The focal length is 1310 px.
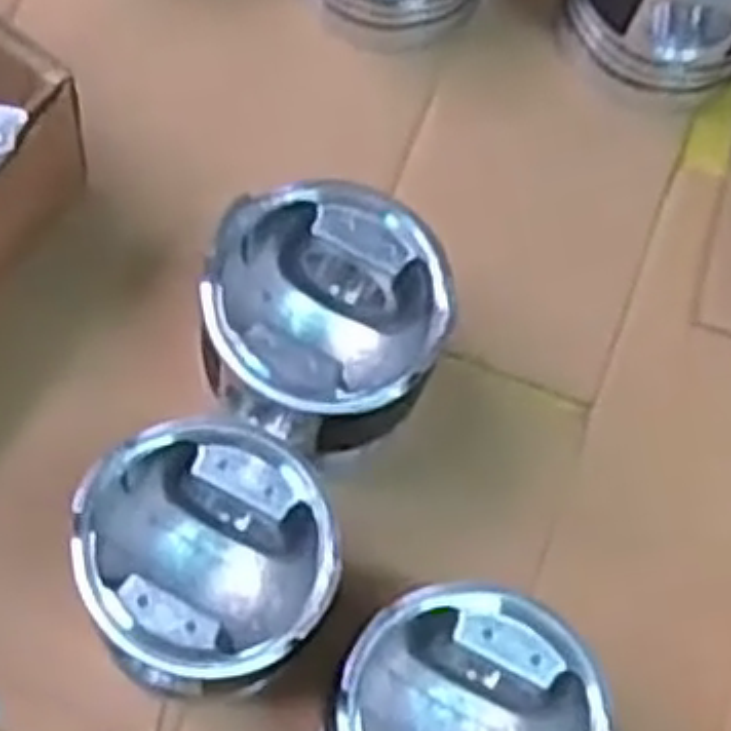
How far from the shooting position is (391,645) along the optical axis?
51.9 centimetres

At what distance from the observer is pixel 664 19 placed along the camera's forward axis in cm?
63.2

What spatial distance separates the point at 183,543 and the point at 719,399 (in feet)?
0.864

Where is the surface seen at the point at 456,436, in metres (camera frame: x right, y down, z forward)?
(0.042, 0.034, 0.618)

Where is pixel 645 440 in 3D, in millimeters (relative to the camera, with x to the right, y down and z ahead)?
(127, 36, 622)

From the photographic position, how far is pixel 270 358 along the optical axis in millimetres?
515

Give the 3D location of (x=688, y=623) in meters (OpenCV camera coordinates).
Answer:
(0.142, 0.115, 0.592)

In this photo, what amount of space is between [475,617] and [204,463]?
0.115 metres

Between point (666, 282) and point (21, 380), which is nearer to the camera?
point (21, 380)

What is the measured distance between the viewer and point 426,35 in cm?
68.3

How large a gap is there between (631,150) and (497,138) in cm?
6.4

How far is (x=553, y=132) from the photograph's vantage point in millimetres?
671

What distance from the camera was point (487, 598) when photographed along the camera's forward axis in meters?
0.484

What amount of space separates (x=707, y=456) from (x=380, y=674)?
200mm

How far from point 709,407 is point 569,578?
0.357 ft

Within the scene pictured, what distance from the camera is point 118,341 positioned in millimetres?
599

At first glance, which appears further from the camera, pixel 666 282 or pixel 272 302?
pixel 666 282

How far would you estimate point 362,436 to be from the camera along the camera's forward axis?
533mm

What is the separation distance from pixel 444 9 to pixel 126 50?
0.163 metres

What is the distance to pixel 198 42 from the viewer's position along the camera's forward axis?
25.56 inches
